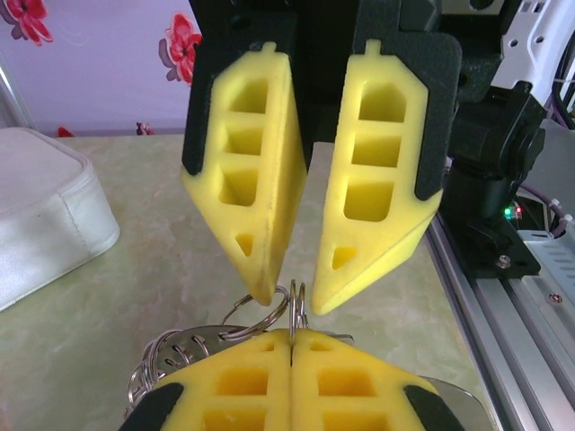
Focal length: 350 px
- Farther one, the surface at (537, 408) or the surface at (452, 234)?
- the surface at (452, 234)
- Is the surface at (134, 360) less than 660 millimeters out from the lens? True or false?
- true
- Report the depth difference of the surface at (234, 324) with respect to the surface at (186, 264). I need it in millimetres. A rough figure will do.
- about -65 millimeters
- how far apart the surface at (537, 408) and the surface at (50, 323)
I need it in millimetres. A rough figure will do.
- about 398 millimeters
